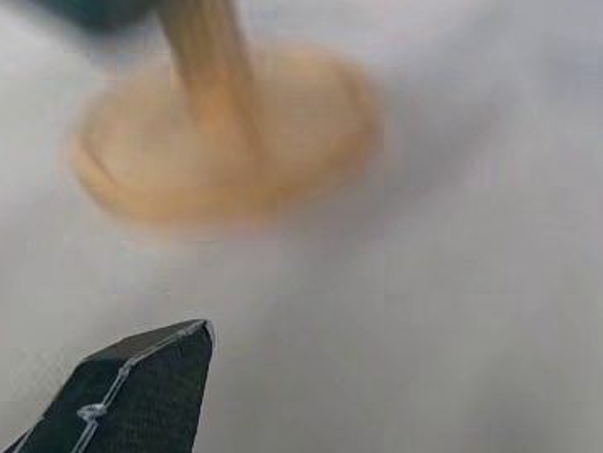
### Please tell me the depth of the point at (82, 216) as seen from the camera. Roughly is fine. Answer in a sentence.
The point at (82, 216) appears at a camera distance of 24 cm.

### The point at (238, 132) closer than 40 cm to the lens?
yes

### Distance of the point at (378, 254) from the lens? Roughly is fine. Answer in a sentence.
In camera coordinates, the point at (378, 254) has a depth of 20 cm.

